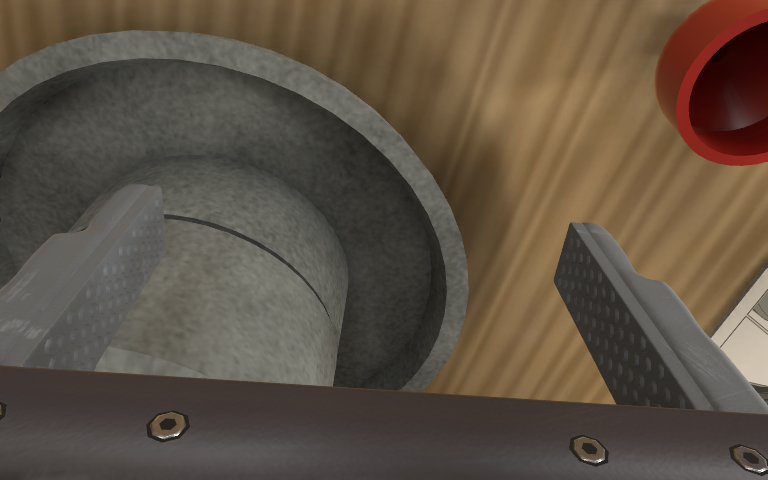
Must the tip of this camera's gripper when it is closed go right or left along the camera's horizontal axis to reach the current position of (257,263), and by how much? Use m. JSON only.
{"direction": "left", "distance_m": 0.042}

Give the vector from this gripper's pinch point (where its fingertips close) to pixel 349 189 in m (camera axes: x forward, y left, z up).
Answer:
(0.097, 0.011, 0.021)

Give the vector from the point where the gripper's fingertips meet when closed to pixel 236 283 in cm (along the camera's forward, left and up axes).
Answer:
(4.0, 4.7, -1.6)

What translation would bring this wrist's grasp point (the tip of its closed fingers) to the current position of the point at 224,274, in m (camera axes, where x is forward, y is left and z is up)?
(0.040, 0.051, -0.013)

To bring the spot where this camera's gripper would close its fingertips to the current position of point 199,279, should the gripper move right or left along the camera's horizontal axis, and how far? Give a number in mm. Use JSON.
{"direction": "left", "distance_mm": 57}

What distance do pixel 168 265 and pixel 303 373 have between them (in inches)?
2.34

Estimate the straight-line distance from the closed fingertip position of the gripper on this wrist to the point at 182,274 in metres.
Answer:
0.072

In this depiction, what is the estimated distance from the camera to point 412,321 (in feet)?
1.006

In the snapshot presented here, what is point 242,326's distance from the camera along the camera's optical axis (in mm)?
193

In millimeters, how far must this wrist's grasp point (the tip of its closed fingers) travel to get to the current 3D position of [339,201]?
104

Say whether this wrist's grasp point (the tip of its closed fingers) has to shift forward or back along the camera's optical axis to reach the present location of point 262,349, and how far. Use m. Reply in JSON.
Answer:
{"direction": "forward", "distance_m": 0.029}

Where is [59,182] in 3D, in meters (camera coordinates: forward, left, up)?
(0.268, 0.148, 0.026)

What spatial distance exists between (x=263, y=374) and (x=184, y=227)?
0.065 m

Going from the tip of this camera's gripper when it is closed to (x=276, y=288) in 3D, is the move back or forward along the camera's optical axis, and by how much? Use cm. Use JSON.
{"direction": "forward", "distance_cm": 5.2}

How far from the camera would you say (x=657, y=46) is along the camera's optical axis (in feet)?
0.809

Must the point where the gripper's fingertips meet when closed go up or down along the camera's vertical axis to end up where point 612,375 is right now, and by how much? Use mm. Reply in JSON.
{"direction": "down", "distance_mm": 31}

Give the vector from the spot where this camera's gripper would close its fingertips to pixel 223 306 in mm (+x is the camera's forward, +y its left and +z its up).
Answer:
(30, 48, -23)

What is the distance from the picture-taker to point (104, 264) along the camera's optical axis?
0.122 m

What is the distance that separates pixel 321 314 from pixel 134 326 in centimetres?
7.9

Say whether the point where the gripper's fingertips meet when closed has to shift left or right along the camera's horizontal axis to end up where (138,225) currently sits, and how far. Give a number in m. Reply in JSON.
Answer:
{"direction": "left", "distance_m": 0.054}
